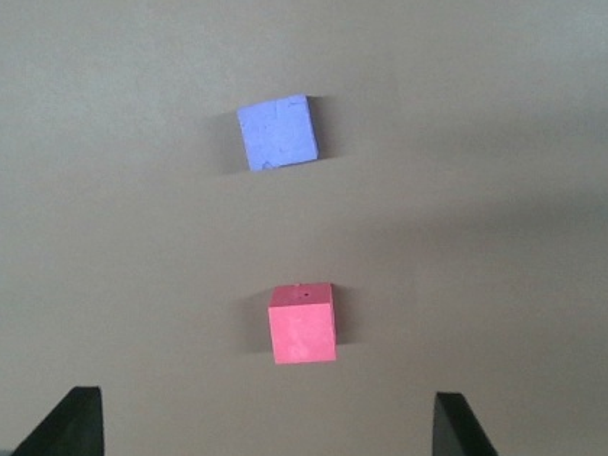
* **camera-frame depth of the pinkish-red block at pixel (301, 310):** 53.7 centimeters
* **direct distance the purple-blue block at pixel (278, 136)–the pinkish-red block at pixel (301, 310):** 16.6 centimeters
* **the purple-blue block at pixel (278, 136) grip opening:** 6.1 centimeters
